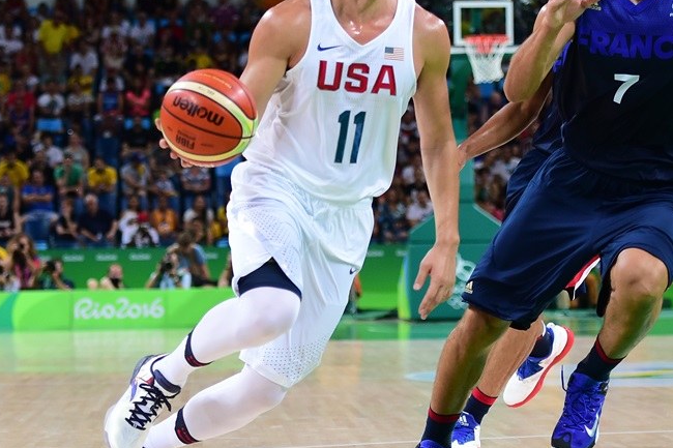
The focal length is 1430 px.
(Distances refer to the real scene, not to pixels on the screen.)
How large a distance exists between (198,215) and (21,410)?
11679 millimetres

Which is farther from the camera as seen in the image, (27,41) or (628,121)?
(27,41)

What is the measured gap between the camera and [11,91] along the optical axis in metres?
25.2

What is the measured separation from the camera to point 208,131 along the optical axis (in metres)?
5.43

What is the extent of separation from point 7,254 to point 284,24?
14.6 metres

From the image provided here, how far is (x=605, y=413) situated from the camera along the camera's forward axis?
8797mm

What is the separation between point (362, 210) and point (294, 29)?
796 millimetres

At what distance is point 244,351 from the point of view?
224 inches

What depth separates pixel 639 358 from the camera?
13046 mm

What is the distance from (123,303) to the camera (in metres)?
19.2

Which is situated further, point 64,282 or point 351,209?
point 64,282

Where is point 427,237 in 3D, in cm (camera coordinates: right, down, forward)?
(113, 17, 1793)

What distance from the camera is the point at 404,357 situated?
1371cm

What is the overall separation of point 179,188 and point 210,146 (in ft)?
55.7

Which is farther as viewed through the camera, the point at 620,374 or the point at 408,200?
the point at 408,200

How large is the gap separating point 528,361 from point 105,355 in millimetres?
7688

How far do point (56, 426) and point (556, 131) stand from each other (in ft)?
12.0

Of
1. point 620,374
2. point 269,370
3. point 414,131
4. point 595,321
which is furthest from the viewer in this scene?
point 414,131

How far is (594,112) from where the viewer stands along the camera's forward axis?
20.0 ft

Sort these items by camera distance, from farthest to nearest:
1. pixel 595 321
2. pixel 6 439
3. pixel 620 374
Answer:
pixel 595 321 > pixel 620 374 > pixel 6 439

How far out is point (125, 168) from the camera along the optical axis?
22.5m

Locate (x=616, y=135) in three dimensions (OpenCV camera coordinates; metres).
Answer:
(1.20, -0.38, 6.07)

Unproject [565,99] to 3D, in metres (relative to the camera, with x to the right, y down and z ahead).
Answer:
(1.00, -0.54, 6.22)
